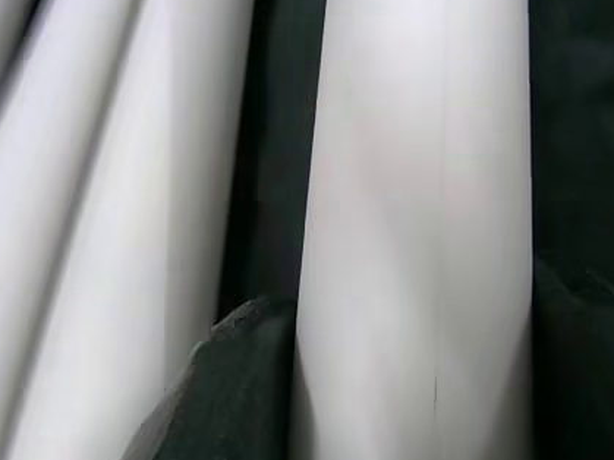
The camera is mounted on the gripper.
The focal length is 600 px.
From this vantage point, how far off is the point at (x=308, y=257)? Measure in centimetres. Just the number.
8.8
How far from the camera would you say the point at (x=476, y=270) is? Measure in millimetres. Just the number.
76
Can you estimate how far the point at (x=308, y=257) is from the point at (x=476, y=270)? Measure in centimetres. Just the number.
2.5
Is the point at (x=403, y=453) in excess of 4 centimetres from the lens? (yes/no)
Yes
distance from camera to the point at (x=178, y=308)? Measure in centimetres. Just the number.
9.8
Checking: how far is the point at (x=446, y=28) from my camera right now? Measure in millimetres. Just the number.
87
